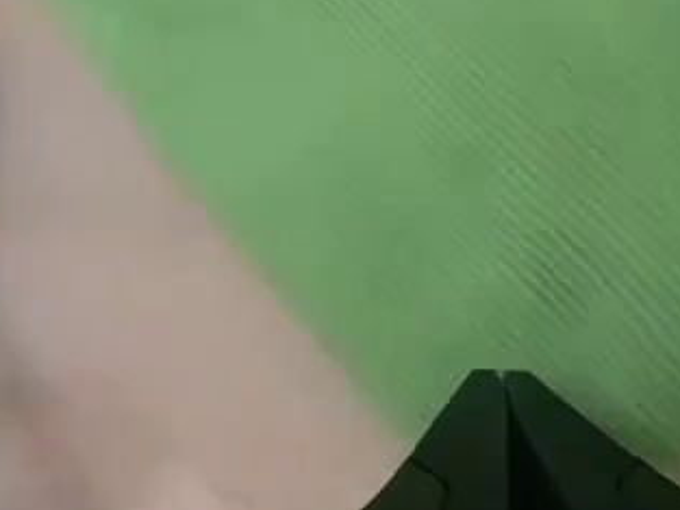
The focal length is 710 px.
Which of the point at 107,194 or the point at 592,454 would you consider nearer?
the point at 592,454

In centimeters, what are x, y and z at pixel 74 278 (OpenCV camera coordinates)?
(-7.8, 0.7, 22.5)

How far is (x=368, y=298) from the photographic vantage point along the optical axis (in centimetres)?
15.1

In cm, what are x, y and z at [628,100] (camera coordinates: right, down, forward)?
(5.1, -2.8, 12.0)

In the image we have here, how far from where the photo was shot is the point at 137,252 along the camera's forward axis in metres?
0.206

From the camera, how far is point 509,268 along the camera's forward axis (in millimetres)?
131

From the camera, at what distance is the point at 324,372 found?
0.517 ft

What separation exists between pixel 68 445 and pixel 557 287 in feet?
0.512

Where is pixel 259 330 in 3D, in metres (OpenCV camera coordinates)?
(-0.019, 0.018, 0.173)

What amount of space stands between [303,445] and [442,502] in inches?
3.97

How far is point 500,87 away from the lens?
0.136 meters

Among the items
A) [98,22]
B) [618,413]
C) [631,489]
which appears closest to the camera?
[631,489]

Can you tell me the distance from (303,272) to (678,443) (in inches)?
3.49

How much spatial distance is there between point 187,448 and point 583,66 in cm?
13.2

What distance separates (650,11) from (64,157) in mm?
181

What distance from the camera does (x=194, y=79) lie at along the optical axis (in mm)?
195

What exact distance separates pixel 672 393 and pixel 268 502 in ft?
0.317

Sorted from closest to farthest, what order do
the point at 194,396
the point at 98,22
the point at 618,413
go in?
the point at 618,413, the point at 194,396, the point at 98,22

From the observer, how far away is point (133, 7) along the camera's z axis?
215mm

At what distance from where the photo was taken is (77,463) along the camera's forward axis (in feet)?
0.694

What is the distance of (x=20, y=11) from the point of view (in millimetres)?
257

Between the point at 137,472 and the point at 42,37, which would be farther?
the point at 42,37

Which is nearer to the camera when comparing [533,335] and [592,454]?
[592,454]
